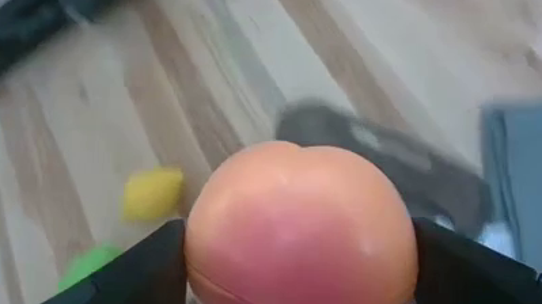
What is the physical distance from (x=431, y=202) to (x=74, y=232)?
0.317m

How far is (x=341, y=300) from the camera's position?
83 mm

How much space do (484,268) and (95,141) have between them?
418 millimetres

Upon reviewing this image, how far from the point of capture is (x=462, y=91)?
1.121ft

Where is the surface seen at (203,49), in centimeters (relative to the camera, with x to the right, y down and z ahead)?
(-6.7, -10.0, 43.2)

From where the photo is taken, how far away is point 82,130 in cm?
44.6

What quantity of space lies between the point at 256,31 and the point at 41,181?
264 mm

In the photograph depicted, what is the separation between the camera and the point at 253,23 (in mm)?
424

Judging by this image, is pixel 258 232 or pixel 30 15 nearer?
pixel 258 232

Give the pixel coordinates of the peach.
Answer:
(298, 269)

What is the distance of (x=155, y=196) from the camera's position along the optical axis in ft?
1.169

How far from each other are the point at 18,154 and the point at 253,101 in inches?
10.63

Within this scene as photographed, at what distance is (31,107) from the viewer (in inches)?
18.90

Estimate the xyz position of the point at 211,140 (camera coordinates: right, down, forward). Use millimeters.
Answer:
(-54, -10, 396)

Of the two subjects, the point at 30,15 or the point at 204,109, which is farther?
the point at 30,15

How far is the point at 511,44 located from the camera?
34.2 centimetres

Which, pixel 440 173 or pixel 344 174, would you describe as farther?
pixel 440 173

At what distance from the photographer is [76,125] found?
0.452 metres
